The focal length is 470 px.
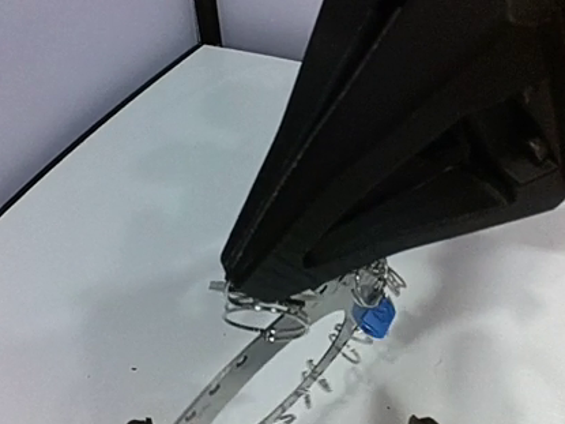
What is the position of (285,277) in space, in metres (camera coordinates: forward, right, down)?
(0.098, 0.001, 0.014)

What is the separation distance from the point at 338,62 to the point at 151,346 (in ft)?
1.20

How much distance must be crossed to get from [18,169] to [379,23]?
60.8cm

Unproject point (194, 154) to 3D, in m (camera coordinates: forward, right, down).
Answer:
(0.571, -0.110, -0.071)

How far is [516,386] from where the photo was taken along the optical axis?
0.35 metres

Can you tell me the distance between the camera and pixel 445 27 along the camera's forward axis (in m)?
0.06

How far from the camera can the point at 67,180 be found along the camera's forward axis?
0.55 meters

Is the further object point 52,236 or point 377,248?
point 52,236

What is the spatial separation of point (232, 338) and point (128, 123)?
374 mm

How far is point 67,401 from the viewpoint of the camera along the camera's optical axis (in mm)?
355

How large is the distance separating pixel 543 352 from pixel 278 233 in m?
0.39

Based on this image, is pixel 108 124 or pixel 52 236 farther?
pixel 108 124

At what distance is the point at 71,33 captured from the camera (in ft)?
1.84

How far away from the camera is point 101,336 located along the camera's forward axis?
401 mm

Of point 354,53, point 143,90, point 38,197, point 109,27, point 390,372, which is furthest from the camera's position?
point 143,90

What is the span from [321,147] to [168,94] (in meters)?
0.64

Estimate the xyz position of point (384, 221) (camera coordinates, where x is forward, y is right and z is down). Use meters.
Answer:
(0.104, 0.023, 0.002)

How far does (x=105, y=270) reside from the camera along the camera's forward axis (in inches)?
17.83

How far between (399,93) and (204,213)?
17.53 inches

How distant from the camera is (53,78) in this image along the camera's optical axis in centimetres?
56.4

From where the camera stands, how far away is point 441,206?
10.1cm

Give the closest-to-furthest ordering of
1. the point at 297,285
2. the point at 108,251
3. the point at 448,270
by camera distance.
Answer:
1. the point at 297,285
2. the point at 448,270
3. the point at 108,251

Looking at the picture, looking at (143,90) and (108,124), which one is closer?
(108,124)
